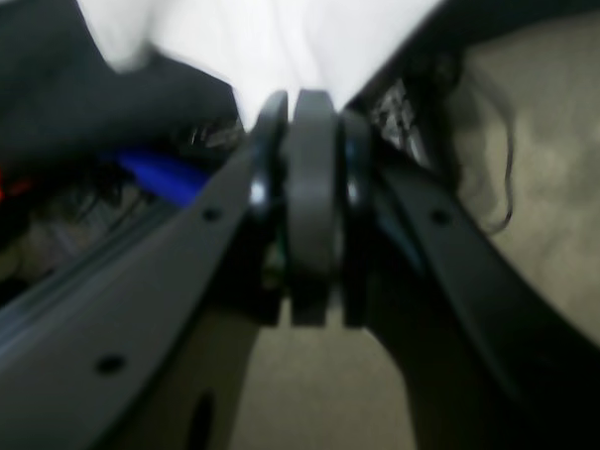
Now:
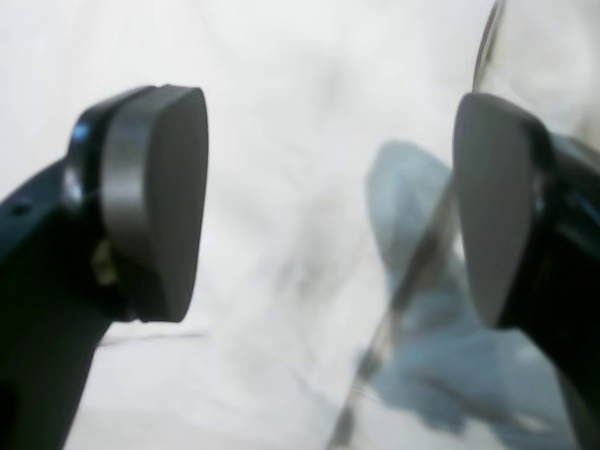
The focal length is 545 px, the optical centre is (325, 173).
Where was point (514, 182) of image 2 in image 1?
on the gripper
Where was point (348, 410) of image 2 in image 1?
out of view
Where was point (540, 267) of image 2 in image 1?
on the gripper
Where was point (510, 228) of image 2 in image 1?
on the gripper
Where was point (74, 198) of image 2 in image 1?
on the gripper
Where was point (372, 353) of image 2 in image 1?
out of view
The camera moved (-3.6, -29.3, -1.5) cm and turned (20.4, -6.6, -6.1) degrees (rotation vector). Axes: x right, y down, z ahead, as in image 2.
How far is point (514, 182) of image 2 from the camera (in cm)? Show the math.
Same point in image 1: it moves with the camera, so can't triangulate
Depth ≈ 8.7 cm
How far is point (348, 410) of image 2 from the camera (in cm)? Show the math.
Same point in image 1: out of view, so can't triangulate
Depth ≈ 22.2 cm
